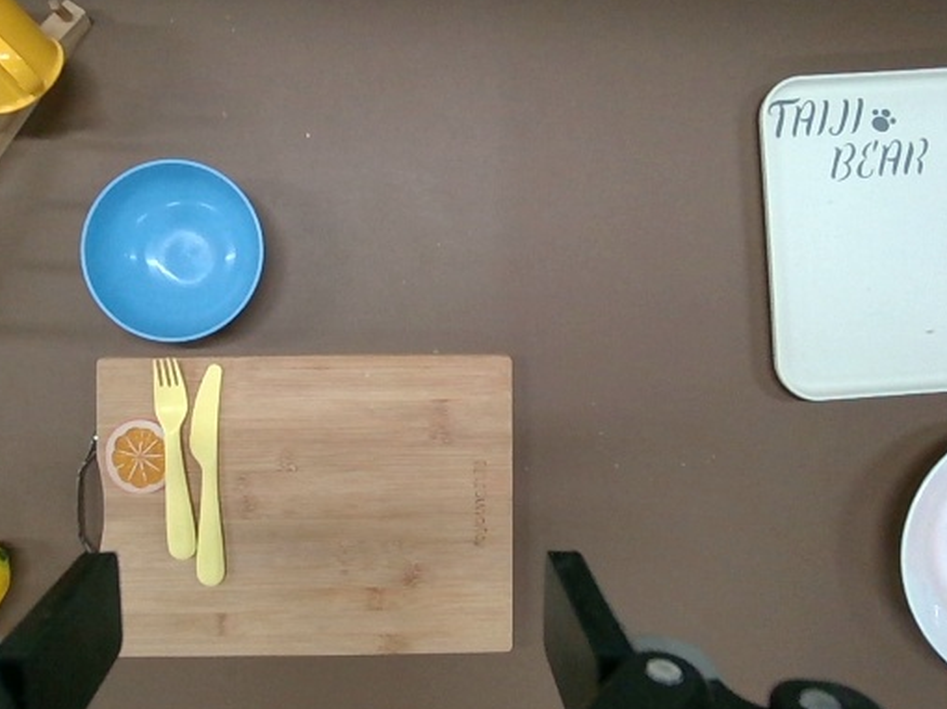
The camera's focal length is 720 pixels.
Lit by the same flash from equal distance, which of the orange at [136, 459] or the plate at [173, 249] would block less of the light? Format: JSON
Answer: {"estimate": "the orange"}
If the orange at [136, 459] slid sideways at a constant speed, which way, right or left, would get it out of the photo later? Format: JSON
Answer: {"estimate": "right"}
